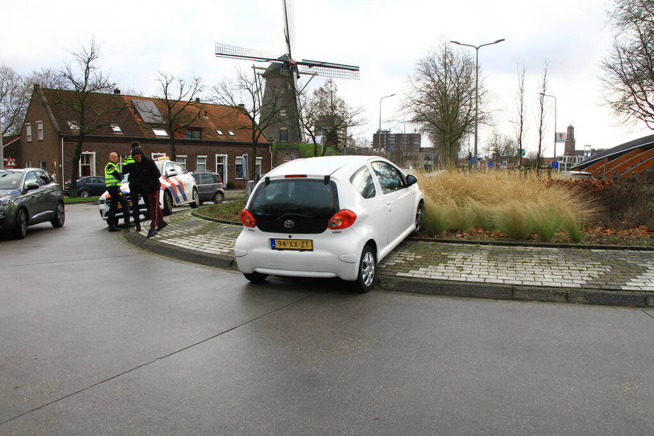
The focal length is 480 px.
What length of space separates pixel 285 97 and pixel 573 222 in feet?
124

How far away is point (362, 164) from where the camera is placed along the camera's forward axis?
6996 millimetres

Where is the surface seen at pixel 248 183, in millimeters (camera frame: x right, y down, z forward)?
(-2151, -944, 13211)

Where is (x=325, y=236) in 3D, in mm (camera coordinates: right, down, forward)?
(-16, 229, 5973)

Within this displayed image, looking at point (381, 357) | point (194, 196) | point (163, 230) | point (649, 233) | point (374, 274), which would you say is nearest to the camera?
point (381, 357)

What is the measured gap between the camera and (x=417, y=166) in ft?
45.6

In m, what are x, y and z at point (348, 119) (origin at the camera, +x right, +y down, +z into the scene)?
(1.16, -5.25, 25.75)

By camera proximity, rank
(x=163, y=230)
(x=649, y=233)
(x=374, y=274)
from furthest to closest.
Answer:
(x=163, y=230) → (x=649, y=233) → (x=374, y=274)

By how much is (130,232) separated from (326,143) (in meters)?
10.9

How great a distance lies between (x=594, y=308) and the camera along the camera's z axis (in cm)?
556

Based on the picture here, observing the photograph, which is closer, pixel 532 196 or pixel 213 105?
pixel 532 196

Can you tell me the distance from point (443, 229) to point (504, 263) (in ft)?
6.59

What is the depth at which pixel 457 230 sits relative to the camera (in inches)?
363

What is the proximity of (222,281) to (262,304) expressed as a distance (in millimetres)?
1461

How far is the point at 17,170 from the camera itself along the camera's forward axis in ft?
39.3

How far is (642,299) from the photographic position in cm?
562

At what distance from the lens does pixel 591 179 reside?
11.8 m

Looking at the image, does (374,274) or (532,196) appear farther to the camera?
(532,196)

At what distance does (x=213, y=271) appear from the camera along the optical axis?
25.2 feet

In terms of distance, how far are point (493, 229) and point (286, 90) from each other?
32879 millimetres

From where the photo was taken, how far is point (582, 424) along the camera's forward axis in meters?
3.04

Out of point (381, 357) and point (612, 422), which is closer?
point (612, 422)

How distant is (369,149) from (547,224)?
104ft
